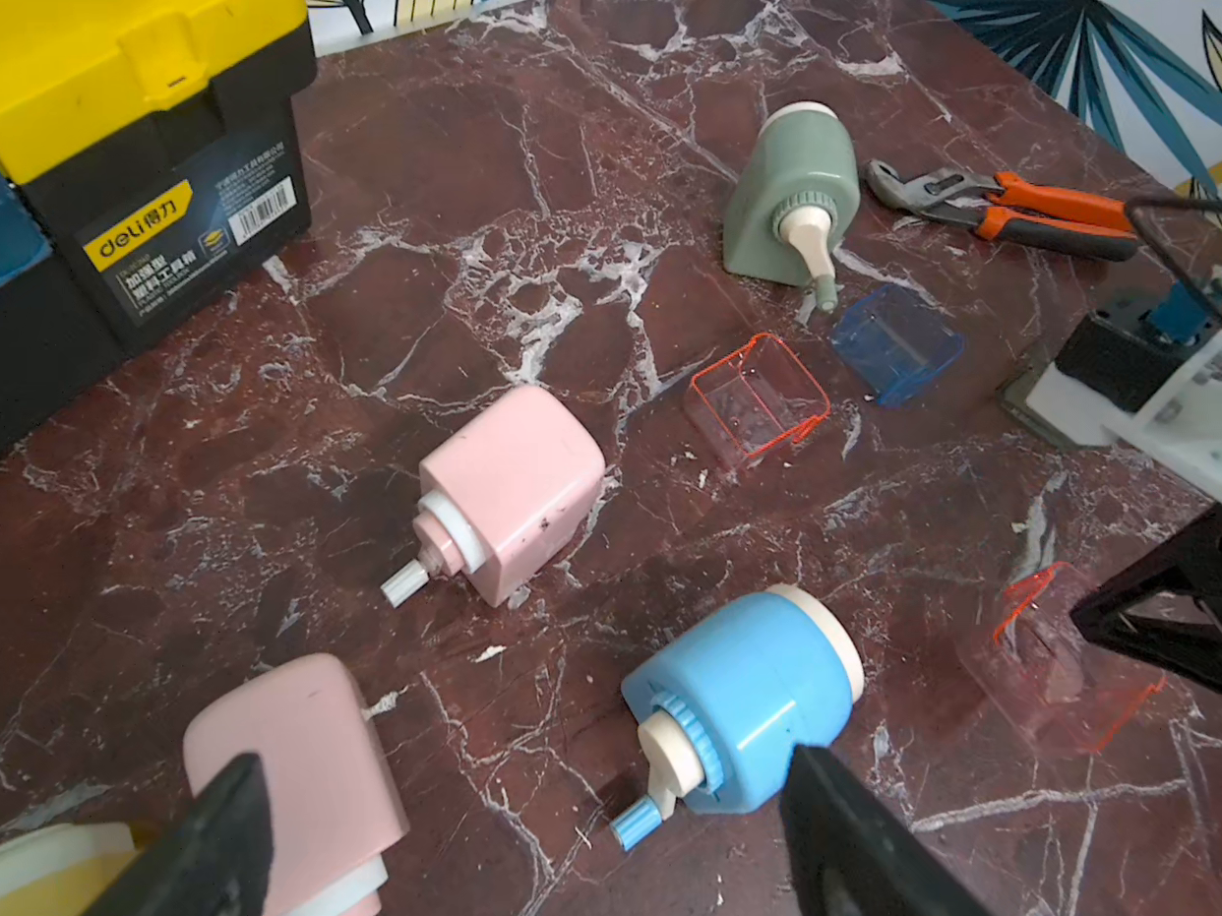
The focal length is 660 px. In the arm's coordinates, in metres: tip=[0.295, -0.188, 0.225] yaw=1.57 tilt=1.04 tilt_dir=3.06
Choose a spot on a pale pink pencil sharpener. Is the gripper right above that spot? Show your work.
Pale pink pencil sharpener: at (514, 479)
Spot straight below the gripper: (461, 820)
Gap right in the image: about 0.012 m
Gap up in the image: about 0.107 m
Image right, in the arm's axes = (cos(yaw), sin(yaw)) = (cos(1.57), sin(1.57)) = (0.001, 1.000)
Image up, in the arm's axes = (-sin(yaw), cos(yaw)) = (-1.000, 0.001)
Move = gap right * image right + gap up * image up = 0.012 * (0.001, 1.000) + 0.107 * (-1.000, 0.001) = (-0.107, 0.012) m
Goal = tip + move = (0.295, -0.188) + (-0.107, 0.012) = (0.188, -0.176) m
Distance to move = sqrt((-0.107)^2 + 0.012^2) = 0.108 m
Lined up (within 0.02 m)? 0.108 >= 0.02, so no
